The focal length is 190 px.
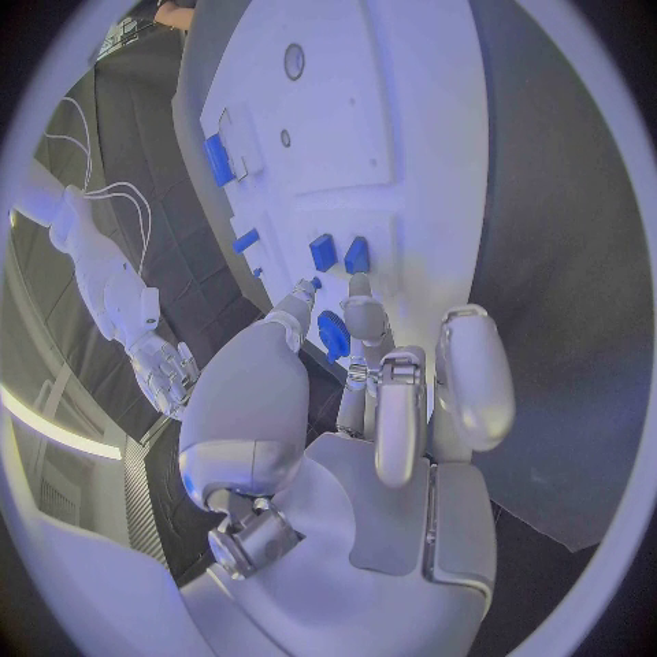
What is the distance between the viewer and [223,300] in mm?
1106

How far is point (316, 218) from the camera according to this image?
0.157 metres

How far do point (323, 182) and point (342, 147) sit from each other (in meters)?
0.030

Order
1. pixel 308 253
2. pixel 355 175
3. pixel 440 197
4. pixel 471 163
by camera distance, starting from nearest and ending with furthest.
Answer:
pixel 471 163
pixel 440 197
pixel 355 175
pixel 308 253

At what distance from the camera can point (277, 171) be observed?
0.518 feet

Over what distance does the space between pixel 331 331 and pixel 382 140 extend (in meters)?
0.167

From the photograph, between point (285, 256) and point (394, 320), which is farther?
point (285, 256)

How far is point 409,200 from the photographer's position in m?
0.095

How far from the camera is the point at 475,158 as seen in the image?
0.058 metres

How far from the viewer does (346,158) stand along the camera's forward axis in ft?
0.335

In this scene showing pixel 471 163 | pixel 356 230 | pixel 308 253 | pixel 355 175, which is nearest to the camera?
pixel 471 163

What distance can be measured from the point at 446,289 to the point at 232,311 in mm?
1293

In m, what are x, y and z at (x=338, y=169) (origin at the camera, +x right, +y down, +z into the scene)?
(0.005, -0.090, 0.111)

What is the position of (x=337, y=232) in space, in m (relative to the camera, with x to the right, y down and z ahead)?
(0.005, -0.065, 0.145)

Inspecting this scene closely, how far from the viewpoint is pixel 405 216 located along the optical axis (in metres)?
0.103

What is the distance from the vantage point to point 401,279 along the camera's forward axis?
13.2 centimetres

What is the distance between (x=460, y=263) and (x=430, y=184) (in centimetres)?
4.1

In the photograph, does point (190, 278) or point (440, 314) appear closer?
point (440, 314)

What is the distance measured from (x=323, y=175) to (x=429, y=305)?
0.366 ft

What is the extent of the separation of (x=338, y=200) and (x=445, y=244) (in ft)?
0.270

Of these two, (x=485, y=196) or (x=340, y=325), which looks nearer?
(x=485, y=196)

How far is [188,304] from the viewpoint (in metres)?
0.968

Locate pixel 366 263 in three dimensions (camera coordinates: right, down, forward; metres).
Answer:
(0.025, -0.040, 0.132)
